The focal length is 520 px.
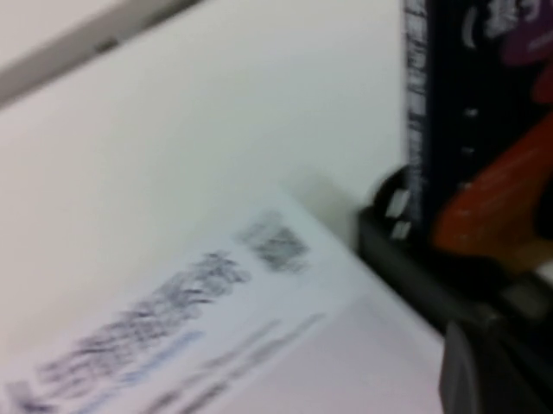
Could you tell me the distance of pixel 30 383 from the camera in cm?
25.7

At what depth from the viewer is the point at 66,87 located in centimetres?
49.9

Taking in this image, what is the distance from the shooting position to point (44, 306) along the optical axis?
342mm

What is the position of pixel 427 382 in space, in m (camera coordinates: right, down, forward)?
(0.064, 0.070, 0.223)

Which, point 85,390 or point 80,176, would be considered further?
point 80,176

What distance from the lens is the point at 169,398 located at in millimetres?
241

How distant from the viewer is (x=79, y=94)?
49.0 cm

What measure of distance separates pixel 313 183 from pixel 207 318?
15.1cm

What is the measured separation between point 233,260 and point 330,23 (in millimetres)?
307

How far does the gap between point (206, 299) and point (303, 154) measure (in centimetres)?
16.7

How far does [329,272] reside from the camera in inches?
10.56

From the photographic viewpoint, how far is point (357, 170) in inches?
15.01

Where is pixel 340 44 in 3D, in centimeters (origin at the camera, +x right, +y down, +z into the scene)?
(5.9, -15.8, 47.7)

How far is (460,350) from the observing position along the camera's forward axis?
0.347 feet

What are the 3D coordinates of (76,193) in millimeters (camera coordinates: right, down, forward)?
(-155, -20, 412)

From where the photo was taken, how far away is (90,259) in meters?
0.37

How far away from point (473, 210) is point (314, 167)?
16.2 centimetres

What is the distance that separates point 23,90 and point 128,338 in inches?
15.93

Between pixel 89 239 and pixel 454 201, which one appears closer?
pixel 454 201

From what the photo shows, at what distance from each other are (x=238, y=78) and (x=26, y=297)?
254mm

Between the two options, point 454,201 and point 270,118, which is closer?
point 454,201
